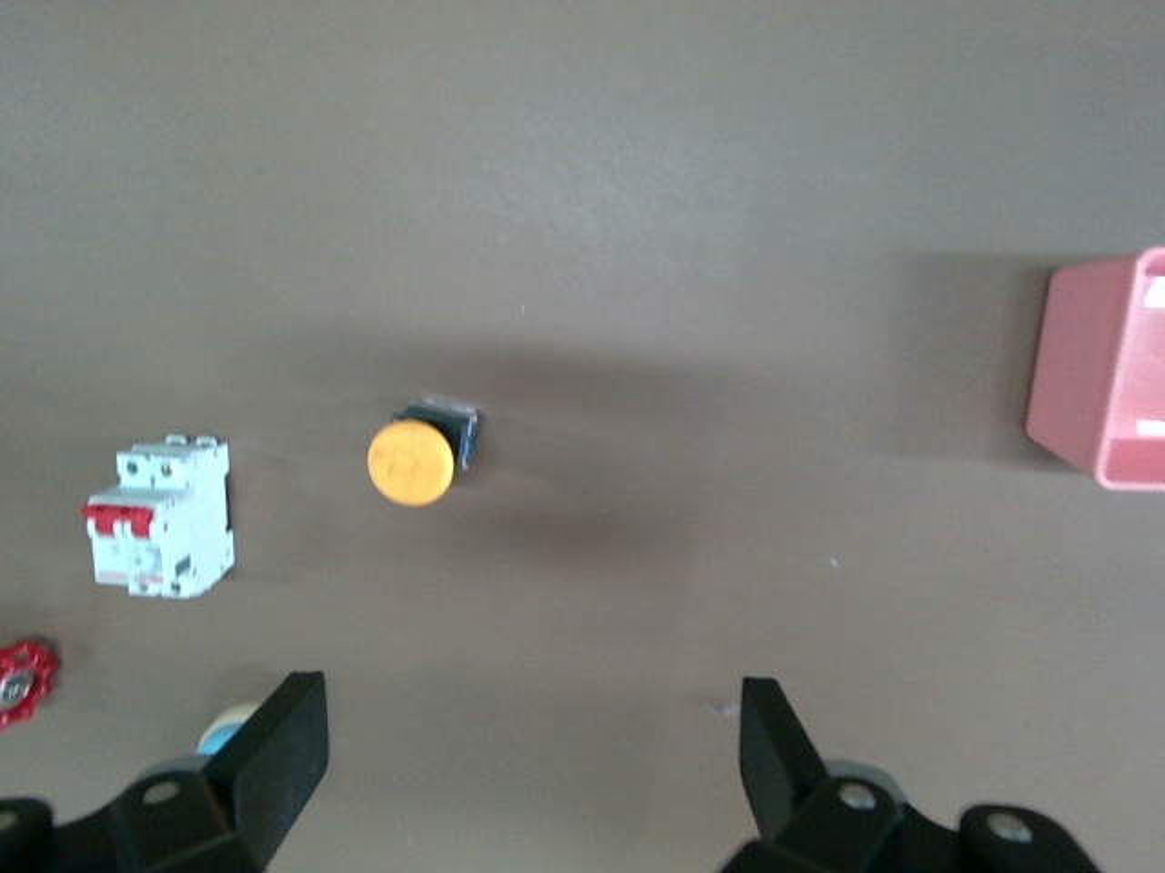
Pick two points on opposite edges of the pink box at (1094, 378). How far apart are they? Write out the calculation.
Real size ≈ 10.3 cm
Opposite edges: (1094, 262), (1094, 479)
Size in pixels = 479 - 262 = 217 px
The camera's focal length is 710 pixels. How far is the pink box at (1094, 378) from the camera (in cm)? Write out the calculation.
Distance from the camera = focal length × real size / size in pixels = 710 × 10.3 / 217 = 33.7 cm
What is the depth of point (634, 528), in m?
0.405
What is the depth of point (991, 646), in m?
0.420
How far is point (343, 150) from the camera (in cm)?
36.0
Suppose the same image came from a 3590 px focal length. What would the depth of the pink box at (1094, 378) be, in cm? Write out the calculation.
Distance from the camera = focal length × real size / size in pixels = 3590 × 10.3 / 217 = 170.4 cm
